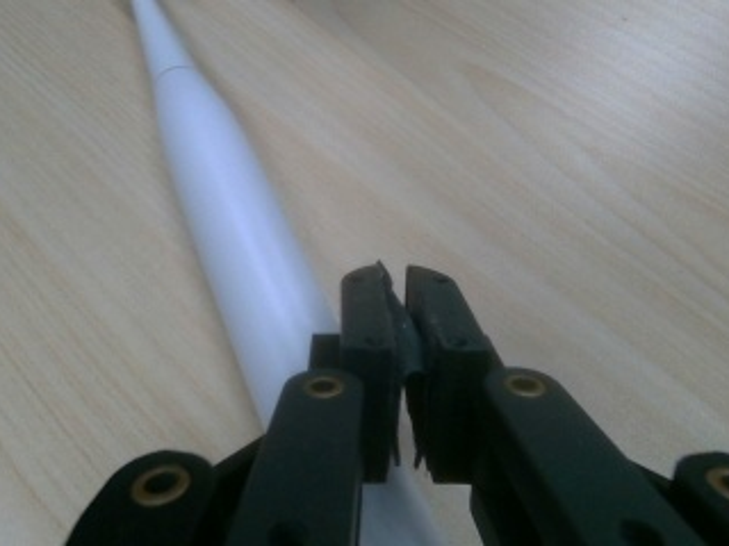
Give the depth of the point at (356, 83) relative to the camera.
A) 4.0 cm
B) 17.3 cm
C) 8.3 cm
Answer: B
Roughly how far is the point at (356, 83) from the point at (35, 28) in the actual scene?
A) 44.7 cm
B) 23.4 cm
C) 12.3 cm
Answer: C
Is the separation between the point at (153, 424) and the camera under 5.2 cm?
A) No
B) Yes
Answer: A
